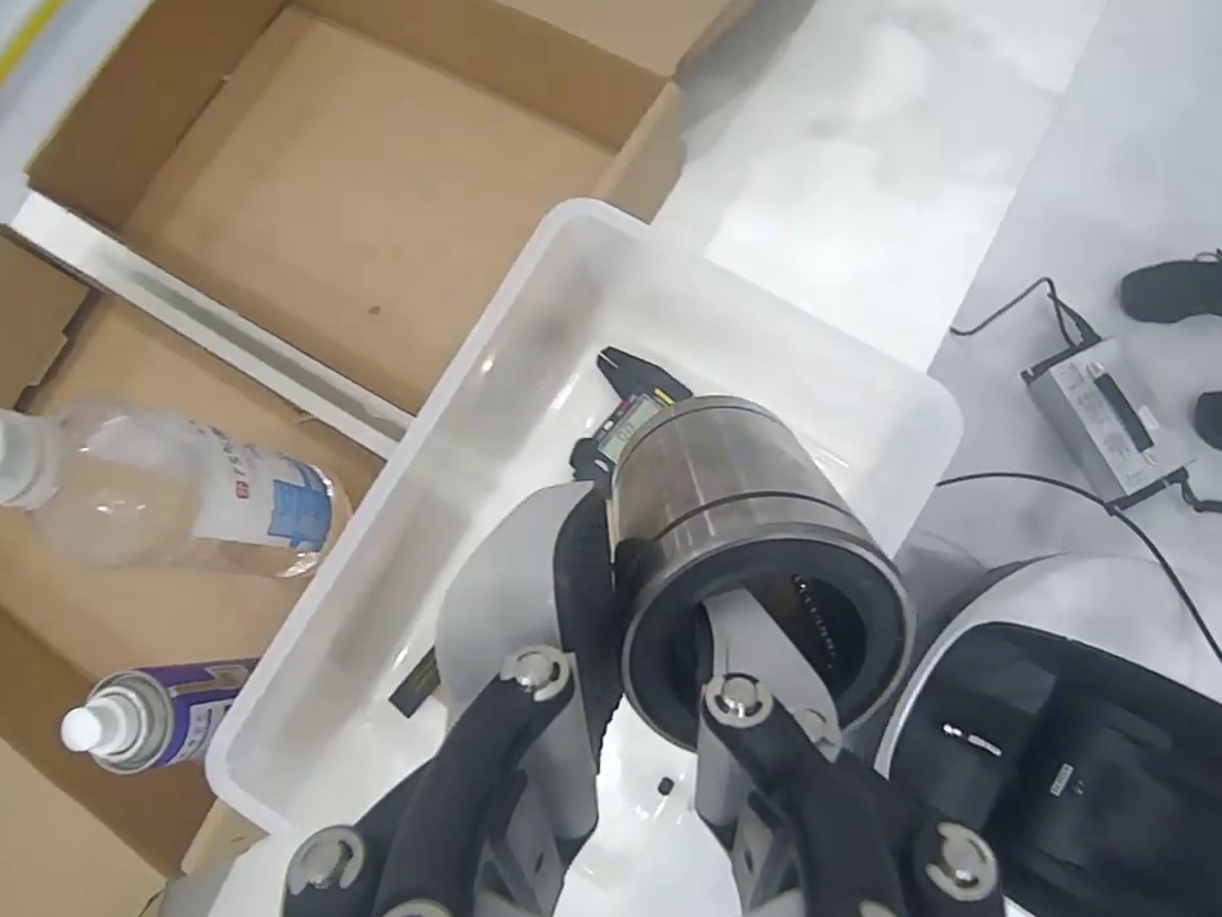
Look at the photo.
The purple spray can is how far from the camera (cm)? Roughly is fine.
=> Roughly 25cm.
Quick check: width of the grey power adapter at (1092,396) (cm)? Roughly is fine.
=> About 15cm.
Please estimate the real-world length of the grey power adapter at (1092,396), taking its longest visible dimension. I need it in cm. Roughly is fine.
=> That's around 26cm.
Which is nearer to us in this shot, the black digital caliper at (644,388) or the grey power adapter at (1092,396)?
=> The black digital caliper sits closer.
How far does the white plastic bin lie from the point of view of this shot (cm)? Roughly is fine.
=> Roughly 32cm from the viewpoint.
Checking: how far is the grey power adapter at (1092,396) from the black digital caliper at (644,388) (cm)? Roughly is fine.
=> Roughly 95cm.
